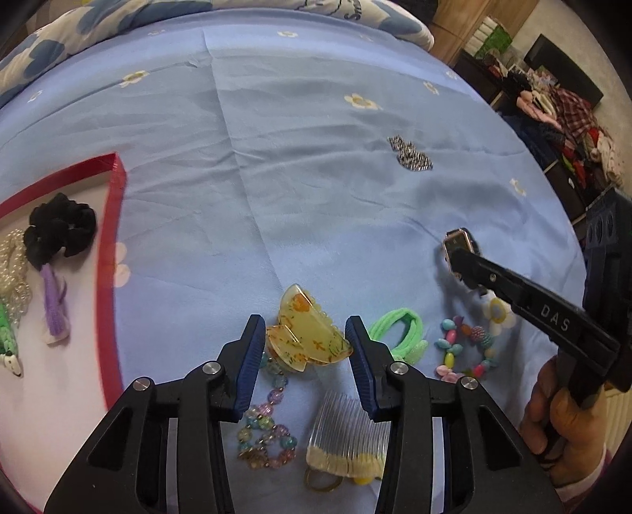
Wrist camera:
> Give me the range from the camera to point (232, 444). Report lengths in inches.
4.0
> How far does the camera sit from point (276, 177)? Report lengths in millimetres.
185
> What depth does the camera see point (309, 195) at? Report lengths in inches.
7.3
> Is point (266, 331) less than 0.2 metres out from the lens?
yep
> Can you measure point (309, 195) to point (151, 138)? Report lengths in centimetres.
16.0
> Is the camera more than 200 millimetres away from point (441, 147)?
yep
